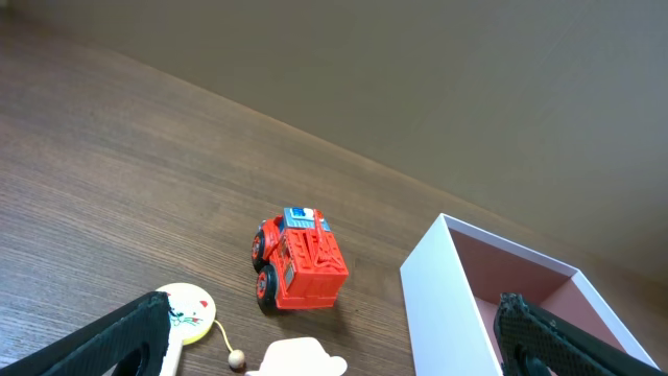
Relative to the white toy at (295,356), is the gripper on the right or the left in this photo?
right
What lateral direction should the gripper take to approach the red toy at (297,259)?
left
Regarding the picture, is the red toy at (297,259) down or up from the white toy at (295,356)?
up
